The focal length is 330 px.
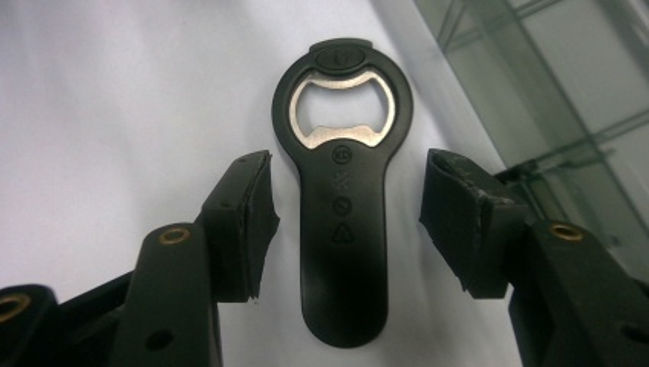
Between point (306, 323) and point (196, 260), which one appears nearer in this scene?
point (196, 260)

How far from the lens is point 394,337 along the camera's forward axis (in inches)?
4.08

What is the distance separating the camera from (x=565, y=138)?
2.79 inches

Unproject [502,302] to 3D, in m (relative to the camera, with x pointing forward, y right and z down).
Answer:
(0.101, 0.055, 0.036)

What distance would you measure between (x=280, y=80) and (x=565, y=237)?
0.091 m

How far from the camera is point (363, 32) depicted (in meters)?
0.119

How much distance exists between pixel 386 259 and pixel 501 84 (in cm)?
5.7

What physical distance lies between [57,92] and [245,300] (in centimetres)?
12.1

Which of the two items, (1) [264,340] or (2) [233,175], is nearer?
(2) [233,175]

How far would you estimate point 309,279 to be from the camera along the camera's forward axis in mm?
100

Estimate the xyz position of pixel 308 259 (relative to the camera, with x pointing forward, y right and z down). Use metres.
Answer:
(0.100, -0.005, 0.023)

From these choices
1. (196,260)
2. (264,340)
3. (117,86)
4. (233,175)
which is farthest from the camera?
(117,86)

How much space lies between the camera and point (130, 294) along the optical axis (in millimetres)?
56

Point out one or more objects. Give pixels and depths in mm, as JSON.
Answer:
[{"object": "bottle opener", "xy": [342, 199], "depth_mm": 102}, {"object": "white counter", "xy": [115, 92], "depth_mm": 128}]

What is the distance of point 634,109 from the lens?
0.340 ft

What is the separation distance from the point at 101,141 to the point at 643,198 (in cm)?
18.4

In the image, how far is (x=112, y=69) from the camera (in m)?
0.130

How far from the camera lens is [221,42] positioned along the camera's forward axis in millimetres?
125
